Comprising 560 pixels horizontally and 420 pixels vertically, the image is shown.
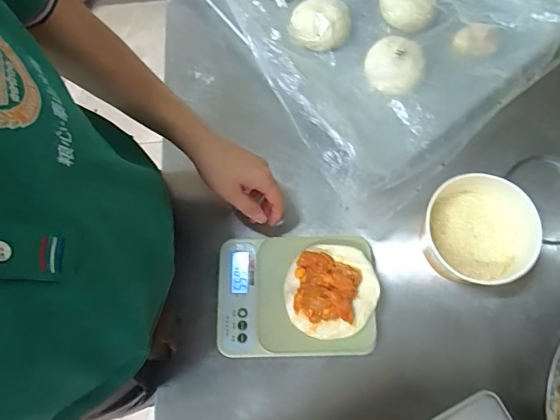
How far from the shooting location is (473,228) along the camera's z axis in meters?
0.520

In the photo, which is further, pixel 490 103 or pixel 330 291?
pixel 490 103

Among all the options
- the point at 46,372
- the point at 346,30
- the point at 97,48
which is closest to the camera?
the point at 46,372

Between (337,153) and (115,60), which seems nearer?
(115,60)

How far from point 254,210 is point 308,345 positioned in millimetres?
170

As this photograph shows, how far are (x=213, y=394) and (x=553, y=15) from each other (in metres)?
0.665

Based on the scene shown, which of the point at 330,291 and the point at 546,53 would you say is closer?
the point at 330,291

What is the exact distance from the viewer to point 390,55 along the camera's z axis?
0.586 metres

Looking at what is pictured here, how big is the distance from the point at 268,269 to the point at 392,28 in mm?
400

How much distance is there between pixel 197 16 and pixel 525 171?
561 mm

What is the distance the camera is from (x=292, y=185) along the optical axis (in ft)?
1.942

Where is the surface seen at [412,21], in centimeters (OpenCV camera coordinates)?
(19.5, -27.5, 60.7)

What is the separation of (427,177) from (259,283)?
0.813 feet

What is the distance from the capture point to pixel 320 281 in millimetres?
478

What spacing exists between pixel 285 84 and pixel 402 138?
0.161 meters

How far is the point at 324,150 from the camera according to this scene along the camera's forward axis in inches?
19.42

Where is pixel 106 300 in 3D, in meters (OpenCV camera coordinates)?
(-0.119, 0.062, 0.290)

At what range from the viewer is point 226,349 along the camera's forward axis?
50.5cm

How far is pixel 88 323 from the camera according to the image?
0.274 m

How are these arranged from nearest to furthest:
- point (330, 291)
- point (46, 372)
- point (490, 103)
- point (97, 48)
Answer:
point (46, 372)
point (97, 48)
point (330, 291)
point (490, 103)

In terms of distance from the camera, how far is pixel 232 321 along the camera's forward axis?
0.513 metres

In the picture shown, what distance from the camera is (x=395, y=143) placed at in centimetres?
51.2

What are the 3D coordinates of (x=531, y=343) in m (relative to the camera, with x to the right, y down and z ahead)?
(0.309, 0.164, 0.490)
